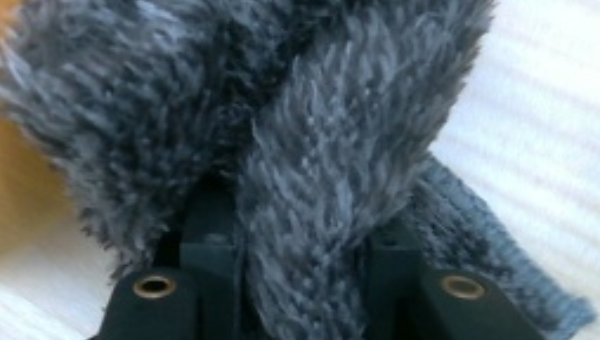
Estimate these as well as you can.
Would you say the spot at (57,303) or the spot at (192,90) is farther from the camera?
the spot at (57,303)
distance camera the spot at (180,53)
7.7 centimeters
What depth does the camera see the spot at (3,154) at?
9.3 centimeters
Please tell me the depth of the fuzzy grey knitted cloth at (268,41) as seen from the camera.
7.8 centimeters
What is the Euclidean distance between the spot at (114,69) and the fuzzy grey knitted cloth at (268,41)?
2.3 centimeters
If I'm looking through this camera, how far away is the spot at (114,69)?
7.4 centimeters
